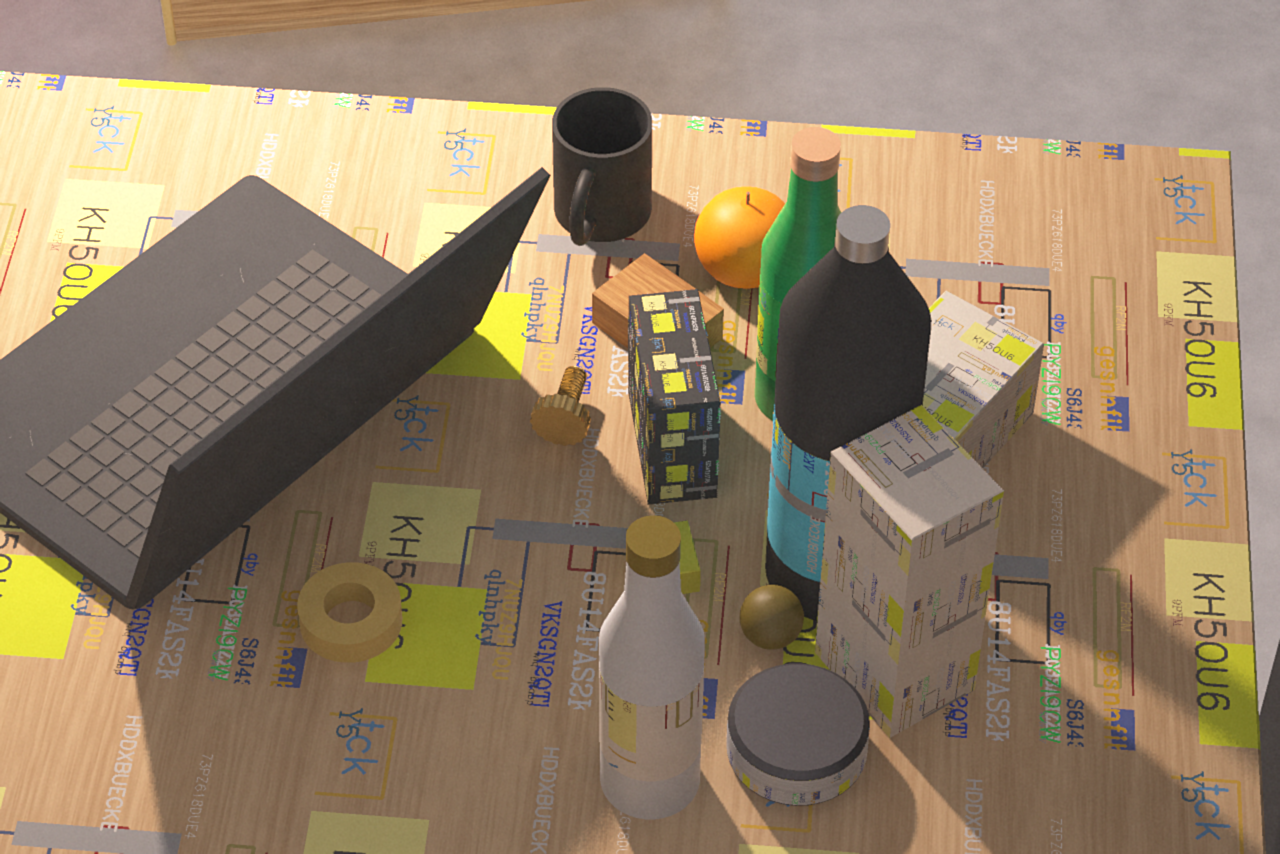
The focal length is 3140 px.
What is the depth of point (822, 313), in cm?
177.6
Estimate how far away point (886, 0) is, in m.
3.715
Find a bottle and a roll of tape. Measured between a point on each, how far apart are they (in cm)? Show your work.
Bottle: at (837, 384), depth: about 178.9 cm
Roll of tape: at (351, 635), depth: about 192.6 cm
Difference in the image plane: about 32.7 cm
Depth difference = 192.6 - 178.9 = 13.7 cm
Distance = sqrt(difference in the image plane^2 + depth difference^2) = sqrt(32.7^2 + 13.7^2) = 35.5 cm
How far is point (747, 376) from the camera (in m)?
2.091
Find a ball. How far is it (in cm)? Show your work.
Location: (771, 617)
Edge pixels: (749, 595), (793, 639)
Apparent span = sqrt((793 - 749)^2 + (639 - 595)^2) = 62 px
True span: about 3.9 cm
Distance = focal length * true span / apparent span = 3140 * 3.9 / 62 = 197.5 cm
